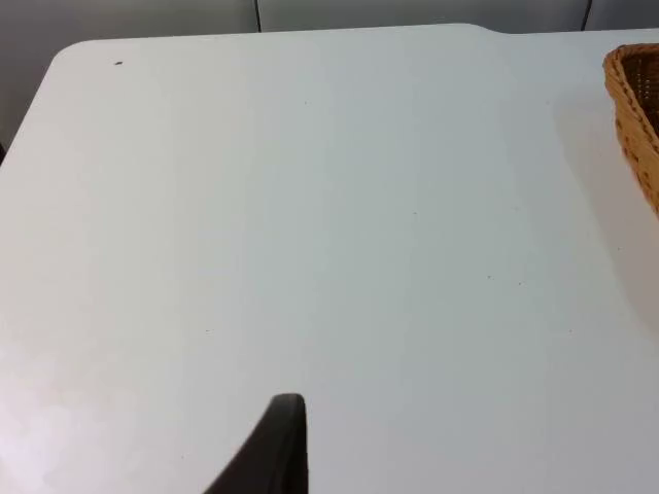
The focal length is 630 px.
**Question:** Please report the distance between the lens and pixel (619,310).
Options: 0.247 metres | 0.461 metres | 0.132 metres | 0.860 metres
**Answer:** 0.461 metres

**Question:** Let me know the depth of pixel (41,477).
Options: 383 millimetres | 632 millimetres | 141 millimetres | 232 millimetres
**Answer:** 383 millimetres

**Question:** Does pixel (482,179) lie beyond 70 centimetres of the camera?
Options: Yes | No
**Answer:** No

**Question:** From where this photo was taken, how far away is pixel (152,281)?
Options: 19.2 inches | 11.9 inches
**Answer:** 19.2 inches

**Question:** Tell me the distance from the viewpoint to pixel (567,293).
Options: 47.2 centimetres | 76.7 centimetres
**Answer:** 47.2 centimetres

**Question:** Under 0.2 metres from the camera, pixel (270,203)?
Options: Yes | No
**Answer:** No

